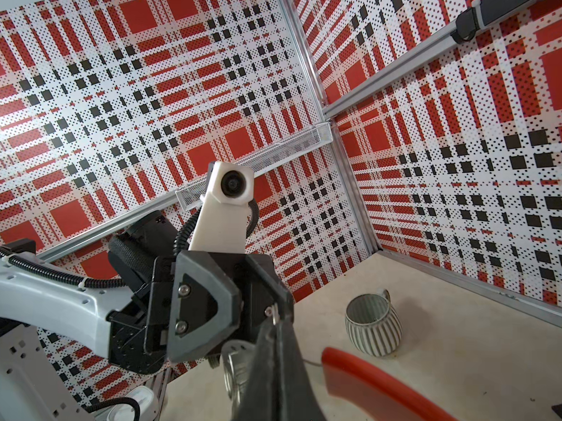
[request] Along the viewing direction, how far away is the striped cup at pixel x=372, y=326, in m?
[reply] 0.436 m
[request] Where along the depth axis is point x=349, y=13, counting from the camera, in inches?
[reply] 21.1 in
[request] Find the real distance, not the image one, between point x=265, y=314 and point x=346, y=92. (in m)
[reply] 0.635 m
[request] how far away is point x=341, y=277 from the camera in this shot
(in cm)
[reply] 74.8 cm
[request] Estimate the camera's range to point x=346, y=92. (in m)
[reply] 0.654 m
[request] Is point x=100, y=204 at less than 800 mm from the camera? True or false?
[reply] True
